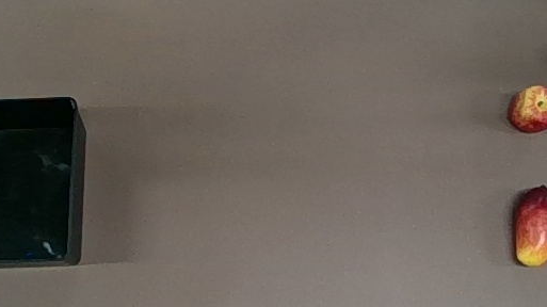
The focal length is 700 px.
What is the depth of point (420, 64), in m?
1.158
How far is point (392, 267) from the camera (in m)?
1.049
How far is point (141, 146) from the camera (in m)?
1.111
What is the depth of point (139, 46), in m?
1.170
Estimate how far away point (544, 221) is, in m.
1.014
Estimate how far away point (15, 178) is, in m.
1.090
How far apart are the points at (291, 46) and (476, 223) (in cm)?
41.1
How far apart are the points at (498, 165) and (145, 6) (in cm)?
64.0
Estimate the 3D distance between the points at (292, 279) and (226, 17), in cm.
45.6
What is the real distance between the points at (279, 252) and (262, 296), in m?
0.073
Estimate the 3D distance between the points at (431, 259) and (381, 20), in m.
0.411
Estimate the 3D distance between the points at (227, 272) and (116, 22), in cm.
46.5
